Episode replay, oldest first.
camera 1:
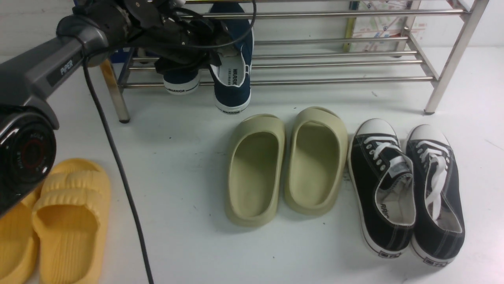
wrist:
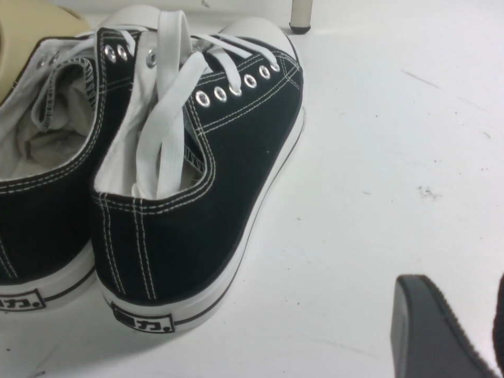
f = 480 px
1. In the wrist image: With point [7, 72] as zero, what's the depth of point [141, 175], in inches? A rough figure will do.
Roughly -4 inches.
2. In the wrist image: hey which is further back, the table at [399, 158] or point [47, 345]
The table at [399, 158].
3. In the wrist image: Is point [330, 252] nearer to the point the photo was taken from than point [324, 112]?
Yes.
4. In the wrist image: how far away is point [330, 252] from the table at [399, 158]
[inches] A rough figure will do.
Roughly 4 inches.
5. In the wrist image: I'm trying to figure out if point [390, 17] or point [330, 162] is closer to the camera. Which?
Point [330, 162].
